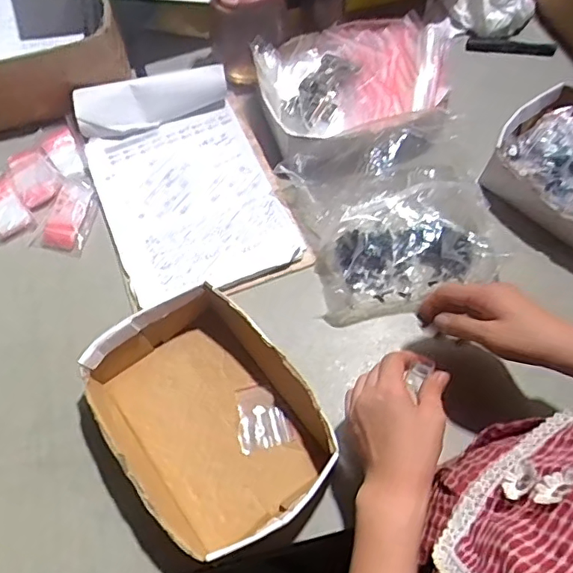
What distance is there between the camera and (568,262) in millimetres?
669

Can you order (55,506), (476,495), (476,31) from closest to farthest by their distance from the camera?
(476,495) → (55,506) → (476,31)

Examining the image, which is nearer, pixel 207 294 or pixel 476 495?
pixel 476 495

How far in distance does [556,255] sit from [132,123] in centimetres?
58.3

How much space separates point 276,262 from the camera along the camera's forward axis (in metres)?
0.67

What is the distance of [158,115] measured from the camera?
30.56 inches

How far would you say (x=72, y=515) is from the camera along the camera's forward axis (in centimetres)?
54.1

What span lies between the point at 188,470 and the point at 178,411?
0.208 feet

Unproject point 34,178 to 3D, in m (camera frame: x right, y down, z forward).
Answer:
(-0.328, -0.140, 0.706)

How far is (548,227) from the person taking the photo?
66.3 cm

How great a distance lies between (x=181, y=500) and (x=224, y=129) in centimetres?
49.2

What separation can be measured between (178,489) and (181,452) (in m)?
0.04

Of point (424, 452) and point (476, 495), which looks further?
point (424, 452)

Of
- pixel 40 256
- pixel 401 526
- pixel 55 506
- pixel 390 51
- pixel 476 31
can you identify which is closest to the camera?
pixel 401 526

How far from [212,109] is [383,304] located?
1.261 ft

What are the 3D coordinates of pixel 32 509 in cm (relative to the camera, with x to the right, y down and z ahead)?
(-25.8, 22.7, 55.2)

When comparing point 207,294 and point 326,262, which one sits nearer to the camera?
point 207,294

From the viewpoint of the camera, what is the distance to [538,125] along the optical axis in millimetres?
718

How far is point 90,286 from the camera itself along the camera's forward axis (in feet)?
2.16

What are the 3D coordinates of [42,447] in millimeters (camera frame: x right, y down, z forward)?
(-261, 172, 580)

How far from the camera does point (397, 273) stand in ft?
2.17

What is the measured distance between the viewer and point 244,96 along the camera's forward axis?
2.672 feet

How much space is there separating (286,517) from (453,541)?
0.18 meters
